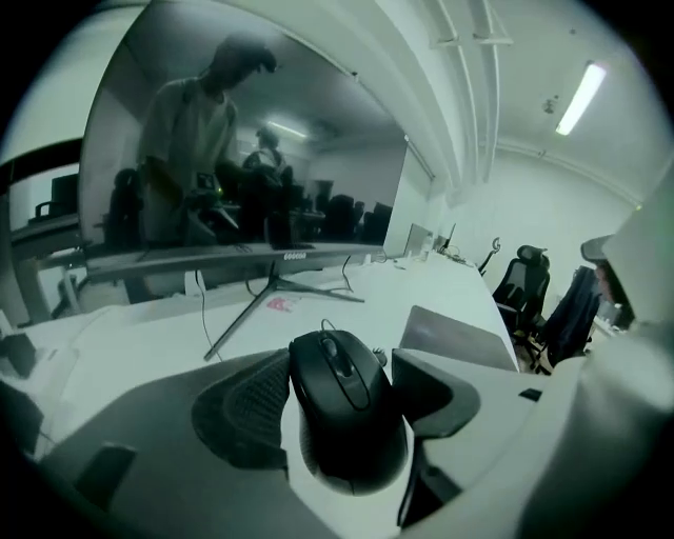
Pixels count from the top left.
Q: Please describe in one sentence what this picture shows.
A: A wide-angle view shows a gripper around a dark computer mouse above a white desk, with a large monitor reflecting people and office chairs in the background.
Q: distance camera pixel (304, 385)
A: ~8.9 cm
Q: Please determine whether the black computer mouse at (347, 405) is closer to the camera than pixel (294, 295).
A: yes
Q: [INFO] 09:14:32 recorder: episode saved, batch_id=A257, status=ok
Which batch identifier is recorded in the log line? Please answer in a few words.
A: Batch identifier A257.
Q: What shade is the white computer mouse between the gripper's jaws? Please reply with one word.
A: Black.
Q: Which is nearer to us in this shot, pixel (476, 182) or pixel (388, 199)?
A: pixel (388, 199)
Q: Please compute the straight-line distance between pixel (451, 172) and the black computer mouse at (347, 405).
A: ~282.3 cm
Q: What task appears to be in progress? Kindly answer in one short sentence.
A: The gripper appears to be picking up or placing a computer mouse at a desk.
